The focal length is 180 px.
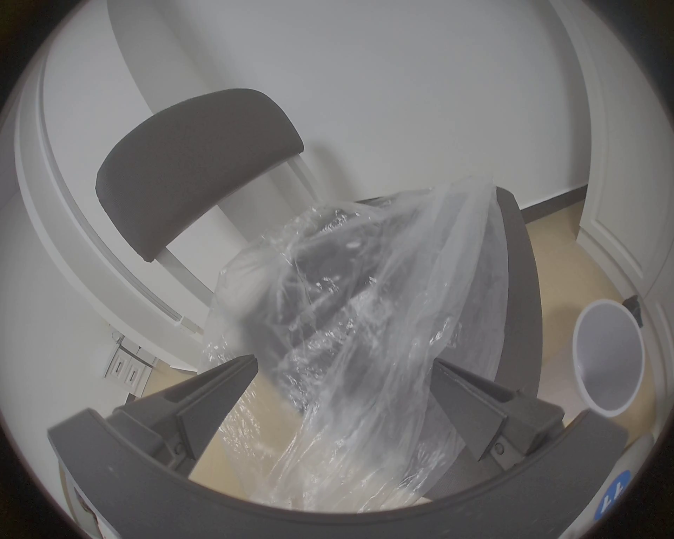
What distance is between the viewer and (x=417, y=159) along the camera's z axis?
18.89 inches

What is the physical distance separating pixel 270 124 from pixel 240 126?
6.3 cm

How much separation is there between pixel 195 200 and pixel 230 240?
14.1cm

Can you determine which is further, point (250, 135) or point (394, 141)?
point (394, 141)

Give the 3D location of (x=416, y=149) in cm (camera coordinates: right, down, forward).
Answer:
(24.0, -36.4, 46.0)

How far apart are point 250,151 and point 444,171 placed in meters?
0.563

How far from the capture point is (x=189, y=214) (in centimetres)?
22.2

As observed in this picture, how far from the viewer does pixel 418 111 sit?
15.10 inches

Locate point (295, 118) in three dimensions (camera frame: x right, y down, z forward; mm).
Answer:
(-115, -427, 413)

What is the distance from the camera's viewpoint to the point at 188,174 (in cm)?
20.8

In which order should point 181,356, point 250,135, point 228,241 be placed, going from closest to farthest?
point 250,135, point 228,241, point 181,356

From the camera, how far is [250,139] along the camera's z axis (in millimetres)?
269

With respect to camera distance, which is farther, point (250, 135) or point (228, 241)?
point (228, 241)

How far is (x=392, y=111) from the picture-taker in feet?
1.284

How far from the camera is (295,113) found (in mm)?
404

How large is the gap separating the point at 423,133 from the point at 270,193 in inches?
19.23

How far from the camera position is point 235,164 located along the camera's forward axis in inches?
10.23

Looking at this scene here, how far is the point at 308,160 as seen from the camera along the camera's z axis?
49.9 cm

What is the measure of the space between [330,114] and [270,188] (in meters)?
0.275

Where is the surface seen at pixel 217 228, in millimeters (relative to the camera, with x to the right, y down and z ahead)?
(-251, -88, 338)

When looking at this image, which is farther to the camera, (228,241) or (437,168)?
(437,168)

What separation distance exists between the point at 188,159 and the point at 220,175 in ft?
0.196

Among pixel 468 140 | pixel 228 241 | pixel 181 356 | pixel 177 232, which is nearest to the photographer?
pixel 177 232
